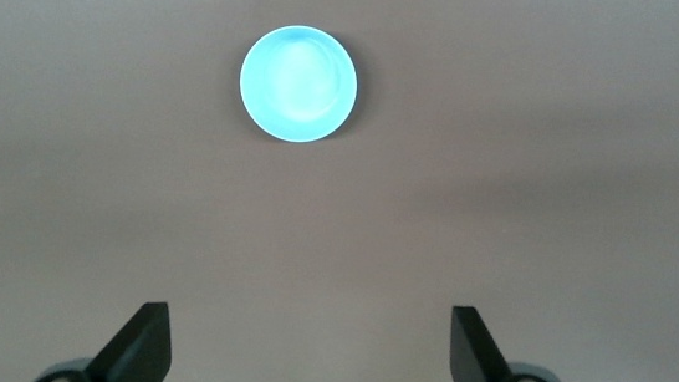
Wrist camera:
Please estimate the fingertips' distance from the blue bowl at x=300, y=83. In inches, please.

Something like 15.5 in.

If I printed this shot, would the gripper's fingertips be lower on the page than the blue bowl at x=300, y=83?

Yes.

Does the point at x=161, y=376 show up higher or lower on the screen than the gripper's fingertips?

In the photo, the point at x=161, y=376 appears lower than the gripper's fingertips.

